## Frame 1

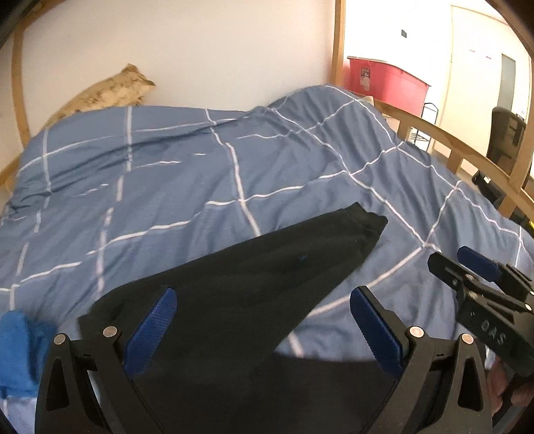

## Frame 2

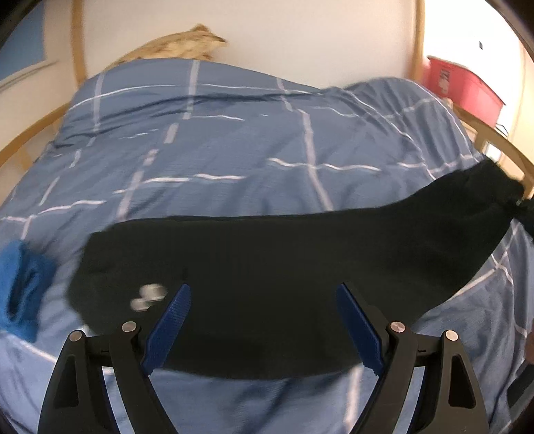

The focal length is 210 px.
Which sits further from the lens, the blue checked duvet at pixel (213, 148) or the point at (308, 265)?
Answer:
the blue checked duvet at pixel (213, 148)
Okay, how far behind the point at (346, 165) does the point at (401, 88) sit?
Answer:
about 10.6 inches
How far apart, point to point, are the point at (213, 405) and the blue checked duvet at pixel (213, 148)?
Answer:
about 14.9 inches
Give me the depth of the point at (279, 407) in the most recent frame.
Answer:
about 4.8 inches
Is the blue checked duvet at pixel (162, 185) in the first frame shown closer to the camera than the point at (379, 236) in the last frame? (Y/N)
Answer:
N
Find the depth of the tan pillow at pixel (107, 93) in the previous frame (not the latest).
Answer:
about 19.8 inches
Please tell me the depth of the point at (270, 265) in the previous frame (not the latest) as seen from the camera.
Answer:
about 12.5 inches
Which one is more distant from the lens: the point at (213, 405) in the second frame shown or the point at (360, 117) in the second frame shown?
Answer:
the point at (360, 117) in the second frame shown
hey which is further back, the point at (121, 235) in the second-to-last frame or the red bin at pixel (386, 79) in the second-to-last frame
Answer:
the red bin at pixel (386, 79) in the second-to-last frame
